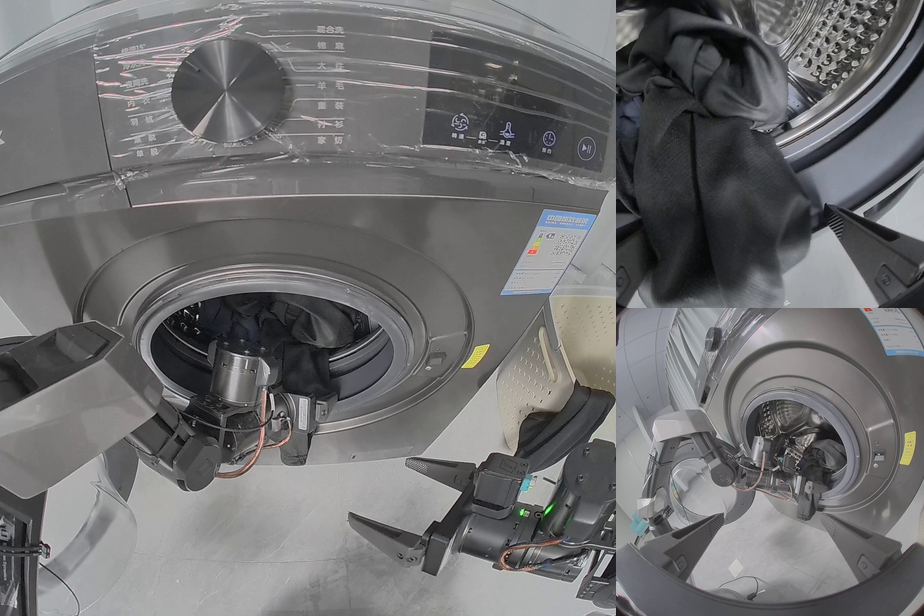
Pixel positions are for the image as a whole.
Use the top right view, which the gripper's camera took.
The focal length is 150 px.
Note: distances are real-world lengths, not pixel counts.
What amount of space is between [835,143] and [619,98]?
0.30 meters

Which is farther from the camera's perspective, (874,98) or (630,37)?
(630,37)

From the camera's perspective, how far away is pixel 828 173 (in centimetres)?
12.5

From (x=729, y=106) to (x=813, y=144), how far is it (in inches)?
3.16

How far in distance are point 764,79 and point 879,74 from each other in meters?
0.10

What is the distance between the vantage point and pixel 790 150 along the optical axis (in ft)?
0.45

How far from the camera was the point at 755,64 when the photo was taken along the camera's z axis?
0.11 meters

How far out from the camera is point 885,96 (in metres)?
0.10

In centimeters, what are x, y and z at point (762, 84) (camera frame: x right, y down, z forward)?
(-0.5, -5.6, 11.3)

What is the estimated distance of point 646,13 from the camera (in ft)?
0.40

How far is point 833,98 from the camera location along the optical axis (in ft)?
0.45

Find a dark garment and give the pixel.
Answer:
[703,181]

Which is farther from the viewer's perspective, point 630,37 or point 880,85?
point 630,37

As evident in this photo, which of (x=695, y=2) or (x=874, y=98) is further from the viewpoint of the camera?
(x=695, y=2)

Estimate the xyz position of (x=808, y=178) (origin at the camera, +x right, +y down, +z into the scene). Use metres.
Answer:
(0.033, 0.021, 0.127)

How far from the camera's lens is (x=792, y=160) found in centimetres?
13.7

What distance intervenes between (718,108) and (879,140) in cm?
13.2

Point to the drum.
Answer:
(832,1)

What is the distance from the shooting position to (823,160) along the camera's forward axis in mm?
131
